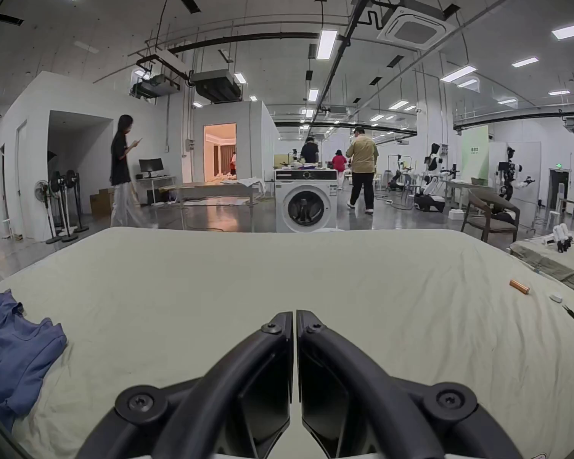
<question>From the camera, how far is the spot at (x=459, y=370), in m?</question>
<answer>It's about 0.227 m away.</answer>
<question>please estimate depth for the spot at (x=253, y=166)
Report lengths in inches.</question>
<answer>Close to 263.2 in.</answer>
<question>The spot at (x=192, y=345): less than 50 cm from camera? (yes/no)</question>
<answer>Yes.</answer>
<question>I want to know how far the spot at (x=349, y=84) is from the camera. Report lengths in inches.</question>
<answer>Approximately 292.6 in.</answer>
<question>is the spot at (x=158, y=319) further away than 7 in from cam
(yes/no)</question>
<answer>Yes.</answer>
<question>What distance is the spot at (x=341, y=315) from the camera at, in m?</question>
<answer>Roughly 0.419 m from the viewpoint.</answer>
